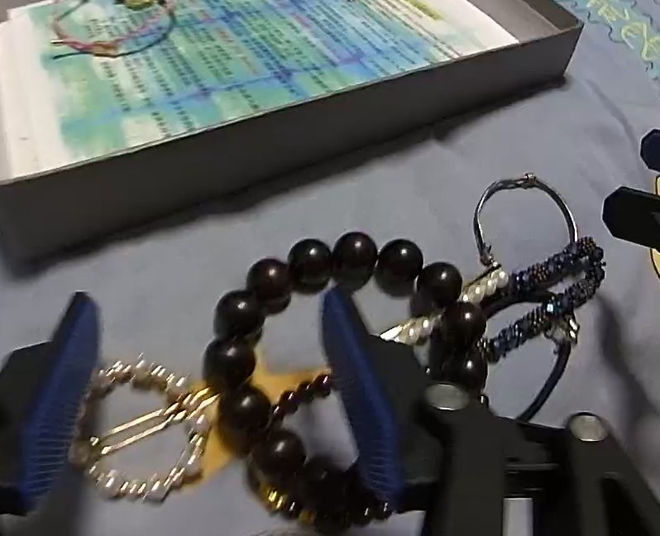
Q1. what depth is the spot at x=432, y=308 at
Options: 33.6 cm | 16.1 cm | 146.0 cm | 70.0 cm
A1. 16.1 cm

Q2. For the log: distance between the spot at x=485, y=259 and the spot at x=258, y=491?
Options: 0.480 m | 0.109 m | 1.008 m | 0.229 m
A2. 0.109 m

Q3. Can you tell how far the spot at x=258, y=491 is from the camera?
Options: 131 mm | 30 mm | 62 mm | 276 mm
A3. 131 mm

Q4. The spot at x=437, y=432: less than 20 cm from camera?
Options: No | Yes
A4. Yes

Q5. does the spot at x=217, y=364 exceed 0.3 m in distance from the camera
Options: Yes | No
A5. No

